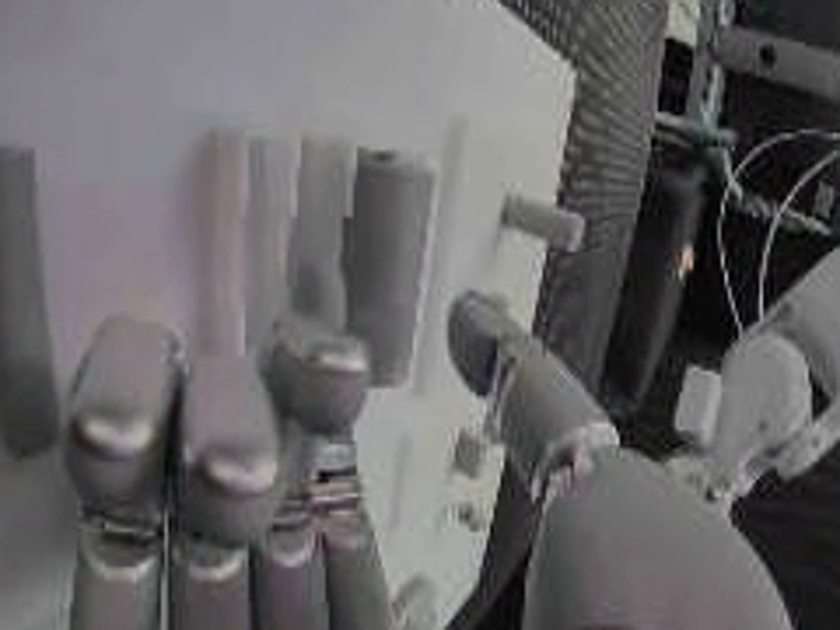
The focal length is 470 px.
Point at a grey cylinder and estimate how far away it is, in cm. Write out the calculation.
Pixel: (386, 232)
Endpoints: (344, 263), (420, 272)
Size in pixels = √((420 - 344)² + (272 - 263)²) = 77 px
True size ≈ 2.4 cm
Distance from the camera = focal length × true size / size in pixels = 470 × 2.4 / 77 = 14.6 cm
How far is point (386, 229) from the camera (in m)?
0.135
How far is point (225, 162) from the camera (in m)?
0.114
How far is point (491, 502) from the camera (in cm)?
40.1
